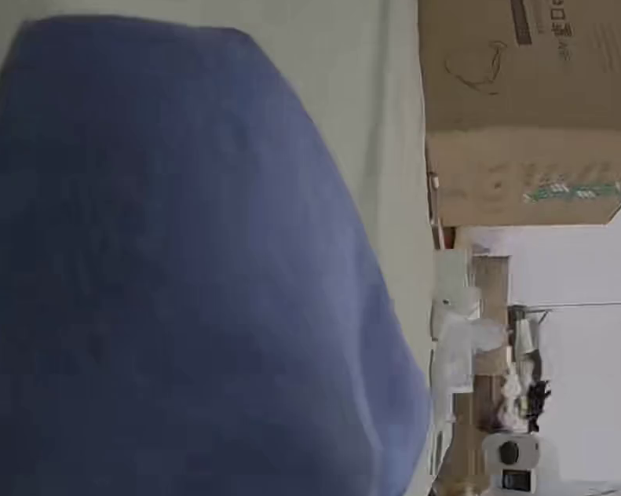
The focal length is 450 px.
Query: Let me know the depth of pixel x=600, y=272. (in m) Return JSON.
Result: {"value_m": 2.605}
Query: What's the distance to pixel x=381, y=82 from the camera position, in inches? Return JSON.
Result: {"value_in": 12.8}
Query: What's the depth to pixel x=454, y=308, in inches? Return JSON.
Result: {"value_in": 31.5}
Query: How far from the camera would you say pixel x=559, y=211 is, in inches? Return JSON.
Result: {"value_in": 39.9}
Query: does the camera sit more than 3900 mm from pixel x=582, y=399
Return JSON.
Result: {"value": false}
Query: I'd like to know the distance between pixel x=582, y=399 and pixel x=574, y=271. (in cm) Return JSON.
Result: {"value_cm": 91.9}
